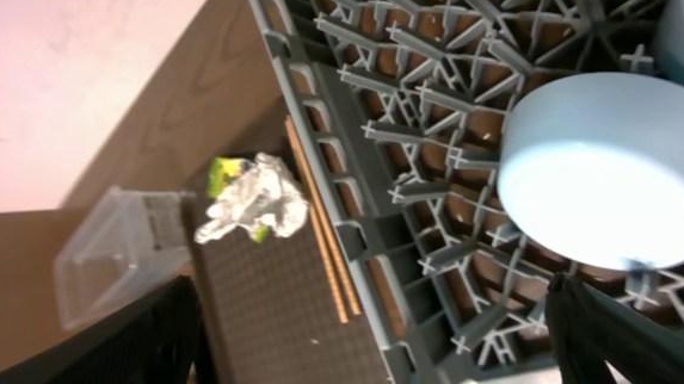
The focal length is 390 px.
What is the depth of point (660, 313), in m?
0.25
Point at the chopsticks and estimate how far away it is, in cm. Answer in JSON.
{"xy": [326, 252], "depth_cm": 42.9}
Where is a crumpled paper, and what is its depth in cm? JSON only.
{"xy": [259, 198], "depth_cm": 44.7}
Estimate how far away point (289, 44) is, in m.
0.36
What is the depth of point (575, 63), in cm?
27.7
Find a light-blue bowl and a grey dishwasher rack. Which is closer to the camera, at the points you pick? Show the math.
Light-blue bowl: pixel (612, 187), depth ~ 17.9 cm
Grey dishwasher rack: pixel (392, 97), depth ~ 36.4 cm
Depths: 17.9 < 36.4
Closer: light-blue bowl
